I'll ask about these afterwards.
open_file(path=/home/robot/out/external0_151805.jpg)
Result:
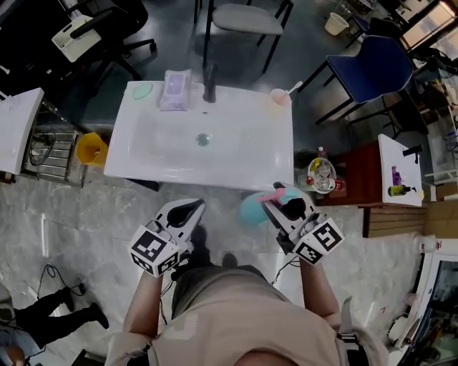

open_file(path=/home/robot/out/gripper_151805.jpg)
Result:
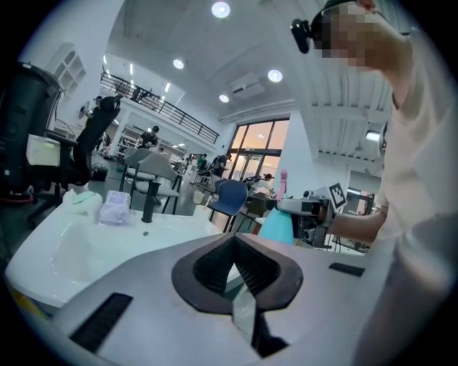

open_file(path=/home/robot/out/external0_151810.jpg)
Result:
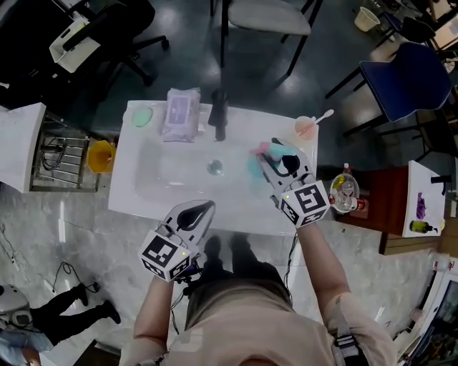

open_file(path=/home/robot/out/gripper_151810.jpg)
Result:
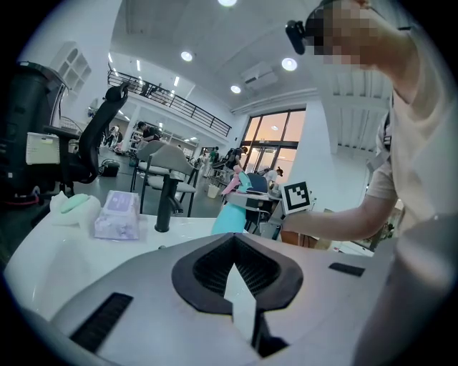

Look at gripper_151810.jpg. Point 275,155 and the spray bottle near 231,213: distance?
4.63m.
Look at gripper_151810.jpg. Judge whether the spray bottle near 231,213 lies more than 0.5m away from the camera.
No.
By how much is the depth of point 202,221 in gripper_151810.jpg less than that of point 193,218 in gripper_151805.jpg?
0.10m.
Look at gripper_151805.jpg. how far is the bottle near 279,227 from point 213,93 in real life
6.95m.
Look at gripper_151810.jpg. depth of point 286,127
4.14m.
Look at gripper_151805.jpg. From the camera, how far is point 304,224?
0.22m.
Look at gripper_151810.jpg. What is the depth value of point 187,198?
2.10m.
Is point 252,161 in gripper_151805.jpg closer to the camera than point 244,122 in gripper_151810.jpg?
Yes.
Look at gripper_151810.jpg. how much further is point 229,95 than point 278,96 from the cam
1.44m.
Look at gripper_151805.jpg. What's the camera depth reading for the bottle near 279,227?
0.19m.
